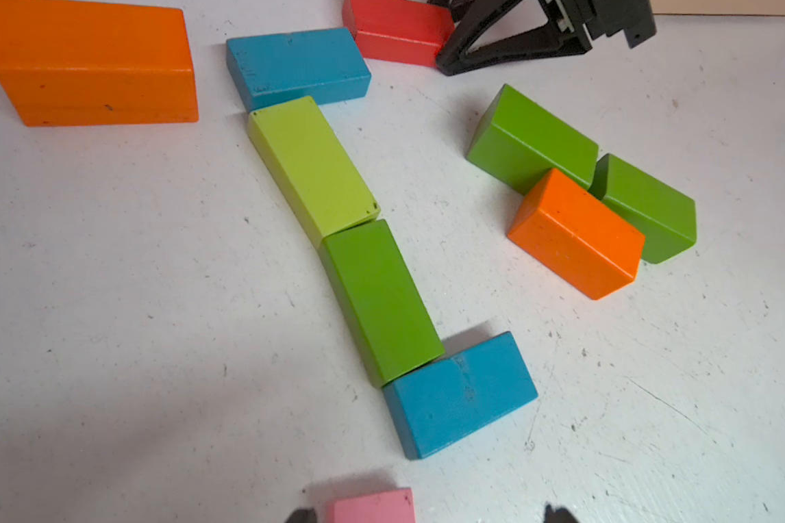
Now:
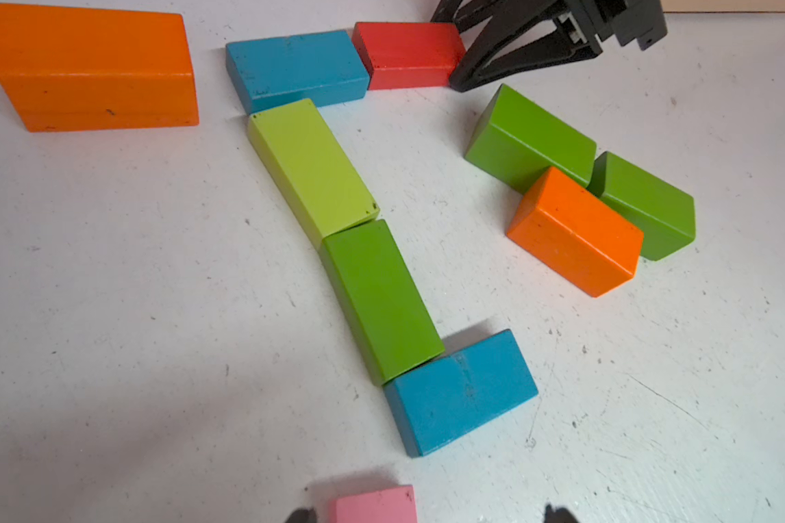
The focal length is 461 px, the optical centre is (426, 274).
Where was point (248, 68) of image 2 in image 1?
[248, 64]
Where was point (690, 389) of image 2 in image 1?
[689, 393]
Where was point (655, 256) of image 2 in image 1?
[656, 259]
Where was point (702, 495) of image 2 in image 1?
[700, 499]
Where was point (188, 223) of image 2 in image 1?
[186, 221]
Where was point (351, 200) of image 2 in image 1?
[351, 199]
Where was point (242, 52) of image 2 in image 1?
[243, 48]
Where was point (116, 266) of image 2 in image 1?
[113, 264]
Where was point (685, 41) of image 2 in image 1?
[686, 43]
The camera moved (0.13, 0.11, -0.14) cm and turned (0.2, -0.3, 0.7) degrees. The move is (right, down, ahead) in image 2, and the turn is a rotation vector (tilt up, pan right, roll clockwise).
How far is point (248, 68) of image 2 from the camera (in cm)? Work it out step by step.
In image 1: (248, 64)
Lens distortion: small, but non-square pixels can throw off triangulation
Depth by eye: about 20.2 cm
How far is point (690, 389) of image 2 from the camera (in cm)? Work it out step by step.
In image 1: (689, 393)
Lens distortion: small
Without the rotation = (689, 393) rotated by (-0.2, 0.3, -0.7) degrees = (694, 392)
Parallax in x = 694 - 690 = 4 px, too small to triangulate
Depth by eye: about 24.6 cm
